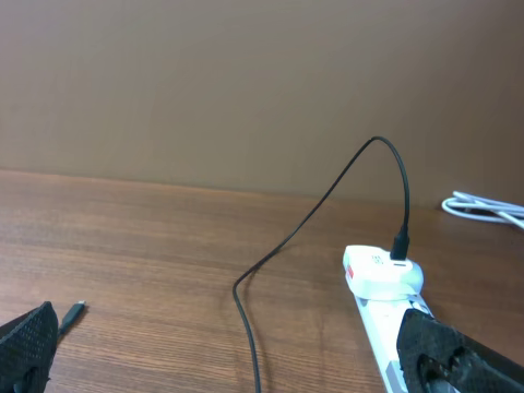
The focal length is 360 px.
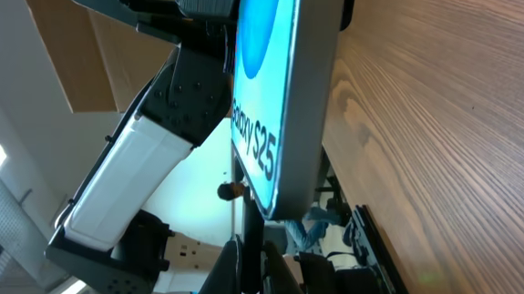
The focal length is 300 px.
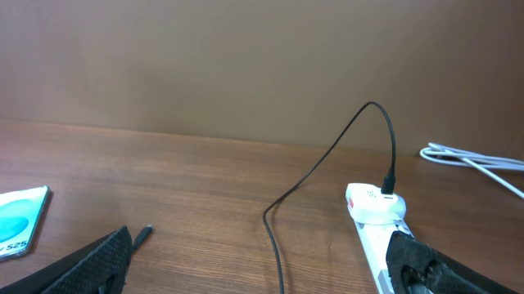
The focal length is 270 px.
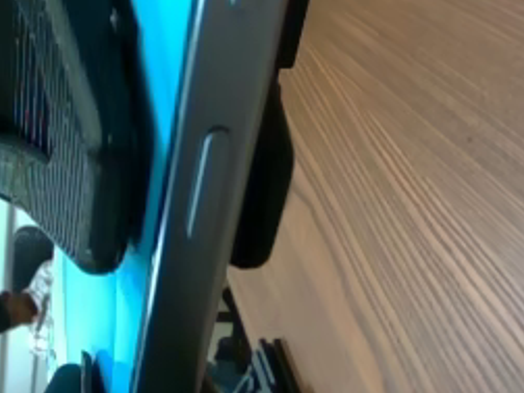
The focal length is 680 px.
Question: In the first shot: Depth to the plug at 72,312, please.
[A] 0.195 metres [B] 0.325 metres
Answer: [B]

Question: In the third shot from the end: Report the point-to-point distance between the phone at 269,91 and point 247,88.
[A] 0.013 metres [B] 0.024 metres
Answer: [B]

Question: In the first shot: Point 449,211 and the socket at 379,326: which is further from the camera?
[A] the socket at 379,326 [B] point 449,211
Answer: [B]

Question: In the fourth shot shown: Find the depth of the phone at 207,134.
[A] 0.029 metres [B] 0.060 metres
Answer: [B]

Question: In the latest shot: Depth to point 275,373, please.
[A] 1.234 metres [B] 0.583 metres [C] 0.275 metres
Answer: [B]

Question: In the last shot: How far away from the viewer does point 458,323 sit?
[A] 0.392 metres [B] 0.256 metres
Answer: [A]

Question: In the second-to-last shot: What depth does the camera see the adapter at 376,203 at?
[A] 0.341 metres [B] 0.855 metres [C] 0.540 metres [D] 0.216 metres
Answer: [A]

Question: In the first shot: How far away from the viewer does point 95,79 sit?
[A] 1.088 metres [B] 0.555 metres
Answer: [B]

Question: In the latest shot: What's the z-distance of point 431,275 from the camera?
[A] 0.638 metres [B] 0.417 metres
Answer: [B]

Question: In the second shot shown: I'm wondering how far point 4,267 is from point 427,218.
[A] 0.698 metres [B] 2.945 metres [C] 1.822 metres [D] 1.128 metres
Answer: [B]

